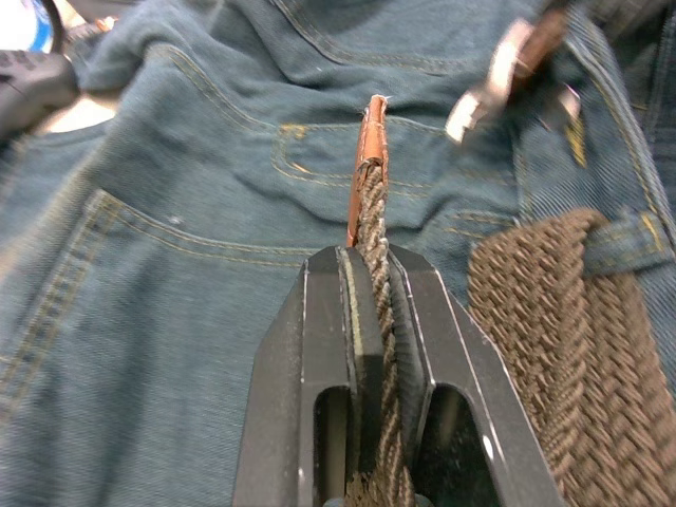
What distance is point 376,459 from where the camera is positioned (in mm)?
62

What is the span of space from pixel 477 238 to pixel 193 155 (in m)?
0.131

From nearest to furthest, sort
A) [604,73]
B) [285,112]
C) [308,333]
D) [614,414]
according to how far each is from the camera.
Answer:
[308,333] < [614,414] < [604,73] < [285,112]

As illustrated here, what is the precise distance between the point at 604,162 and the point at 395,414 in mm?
113

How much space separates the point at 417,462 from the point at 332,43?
21.3 centimetres

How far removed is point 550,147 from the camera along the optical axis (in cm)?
14.4

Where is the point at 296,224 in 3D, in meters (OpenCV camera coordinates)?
(-0.017, -0.012, 0.174)

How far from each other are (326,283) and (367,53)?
182 millimetres

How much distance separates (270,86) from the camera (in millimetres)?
217

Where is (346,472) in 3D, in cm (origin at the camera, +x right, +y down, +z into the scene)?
(0.1, 3.3, 6.3)

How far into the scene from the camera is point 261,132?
0.206 metres

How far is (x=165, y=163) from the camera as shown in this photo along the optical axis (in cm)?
18.3

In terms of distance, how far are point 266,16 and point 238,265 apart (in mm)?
136

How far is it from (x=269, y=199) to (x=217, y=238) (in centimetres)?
2.8

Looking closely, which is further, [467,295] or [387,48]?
[387,48]

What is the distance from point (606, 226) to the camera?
11.6 cm

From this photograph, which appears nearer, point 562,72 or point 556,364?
point 556,364

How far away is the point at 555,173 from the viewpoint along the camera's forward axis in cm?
14.0

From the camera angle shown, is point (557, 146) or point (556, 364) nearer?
point (556, 364)

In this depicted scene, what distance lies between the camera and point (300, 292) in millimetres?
70

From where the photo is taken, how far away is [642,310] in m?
0.103

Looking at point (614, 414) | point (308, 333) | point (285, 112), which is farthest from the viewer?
point (285, 112)

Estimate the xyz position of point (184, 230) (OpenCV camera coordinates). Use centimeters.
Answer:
(-6.4, -0.9, 17.3)
